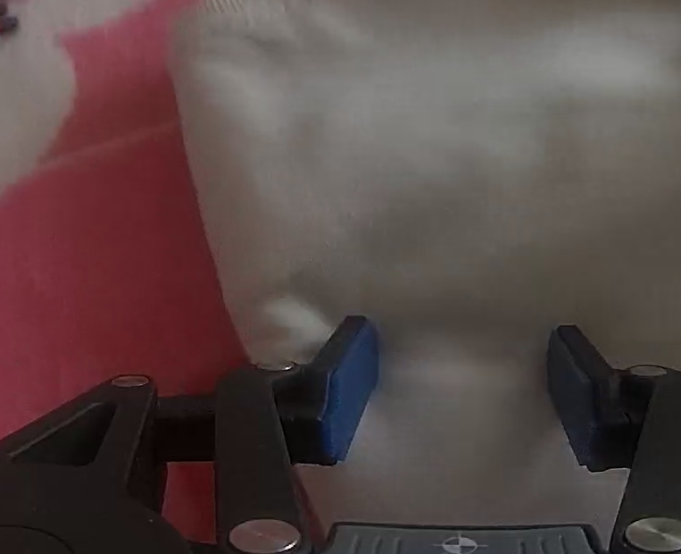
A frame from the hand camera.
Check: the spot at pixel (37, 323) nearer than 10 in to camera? Yes
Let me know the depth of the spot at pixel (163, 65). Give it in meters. 0.218
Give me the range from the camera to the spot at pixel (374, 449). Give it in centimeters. 13.7
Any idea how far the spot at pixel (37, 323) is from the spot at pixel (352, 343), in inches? 3.8
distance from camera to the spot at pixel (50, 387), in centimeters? 16.0
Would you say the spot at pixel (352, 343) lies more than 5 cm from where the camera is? Yes
